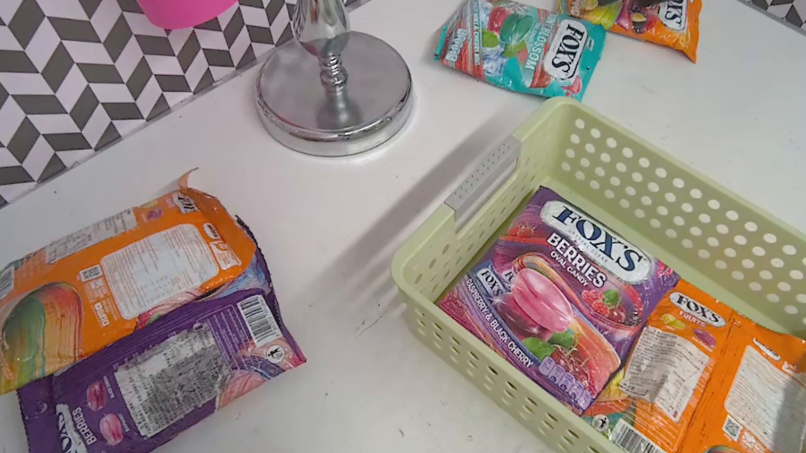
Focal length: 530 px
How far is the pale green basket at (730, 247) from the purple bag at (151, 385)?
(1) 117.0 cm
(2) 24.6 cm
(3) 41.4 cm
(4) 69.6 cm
(3) 41.4 cm
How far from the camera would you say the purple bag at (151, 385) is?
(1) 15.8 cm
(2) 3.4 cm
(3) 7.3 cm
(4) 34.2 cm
(4) 34.2 cm
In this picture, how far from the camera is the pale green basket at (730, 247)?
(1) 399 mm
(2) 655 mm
(1) 399 mm
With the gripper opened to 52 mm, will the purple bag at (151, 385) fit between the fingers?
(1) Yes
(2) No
(2) No
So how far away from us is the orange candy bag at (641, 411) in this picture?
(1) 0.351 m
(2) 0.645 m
(1) 0.351 m
